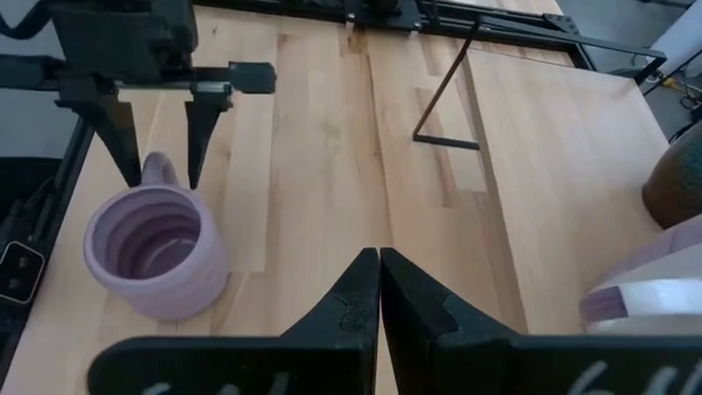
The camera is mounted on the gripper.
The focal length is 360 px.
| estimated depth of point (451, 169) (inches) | 18.3 |
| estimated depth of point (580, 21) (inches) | 93.2 |
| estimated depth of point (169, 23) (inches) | 8.2 |
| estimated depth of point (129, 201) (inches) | 10.5 |
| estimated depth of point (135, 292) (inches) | 9.5 |
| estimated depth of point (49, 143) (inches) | 14.9 |
